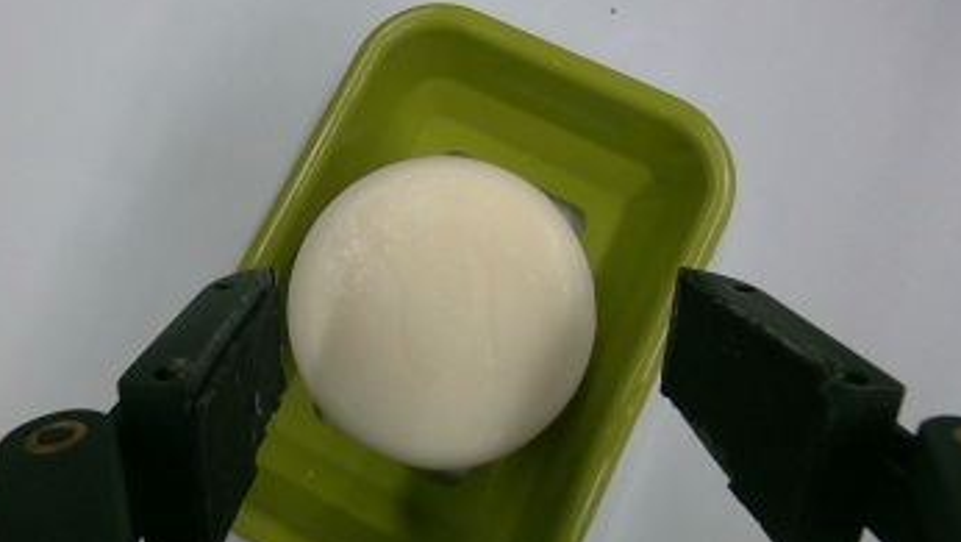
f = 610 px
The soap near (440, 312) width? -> Around 2.6 inches across.
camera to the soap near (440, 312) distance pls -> Close to 4.8 inches.
